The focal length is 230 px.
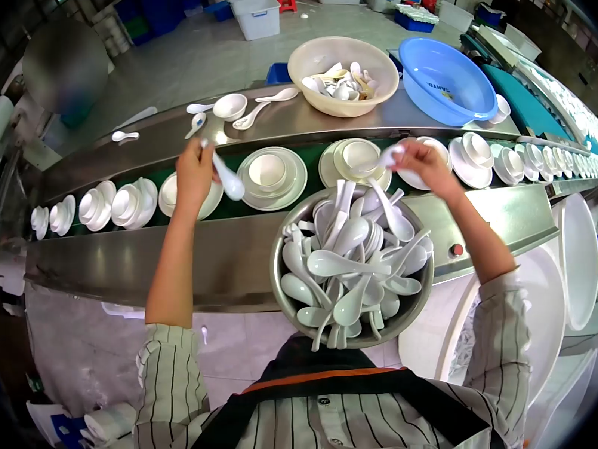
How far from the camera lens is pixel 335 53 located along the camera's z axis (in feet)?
1.690

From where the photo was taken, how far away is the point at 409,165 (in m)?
0.322

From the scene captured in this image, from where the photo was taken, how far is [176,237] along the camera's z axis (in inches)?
11.18

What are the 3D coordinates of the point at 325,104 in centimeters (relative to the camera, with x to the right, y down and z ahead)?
(6.2, -27.5, 47.7)

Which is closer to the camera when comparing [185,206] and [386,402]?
[386,402]

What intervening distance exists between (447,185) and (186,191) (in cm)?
38.6

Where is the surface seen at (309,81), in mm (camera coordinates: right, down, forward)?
(28, -380, 528)

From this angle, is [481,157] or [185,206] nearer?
[185,206]

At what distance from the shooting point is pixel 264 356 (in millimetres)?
1122

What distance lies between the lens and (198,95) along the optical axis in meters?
1.673

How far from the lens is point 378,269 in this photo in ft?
1.006

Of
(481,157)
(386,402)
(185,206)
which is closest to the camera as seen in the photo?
(386,402)

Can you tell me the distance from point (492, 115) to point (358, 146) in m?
0.449

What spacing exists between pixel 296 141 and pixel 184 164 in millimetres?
334

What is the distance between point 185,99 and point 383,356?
2490mm

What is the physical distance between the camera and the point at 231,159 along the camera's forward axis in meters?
0.553

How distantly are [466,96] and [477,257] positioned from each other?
0.568 meters

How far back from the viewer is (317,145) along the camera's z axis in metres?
0.562

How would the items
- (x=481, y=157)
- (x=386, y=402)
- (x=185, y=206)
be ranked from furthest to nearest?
(x=481, y=157) > (x=185, y=206) > (x=386, y=402)

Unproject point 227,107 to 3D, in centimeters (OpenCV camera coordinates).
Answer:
(-18.6, -30.1, 51.9)

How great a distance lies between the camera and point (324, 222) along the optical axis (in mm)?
375

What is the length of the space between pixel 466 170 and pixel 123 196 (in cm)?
90.0
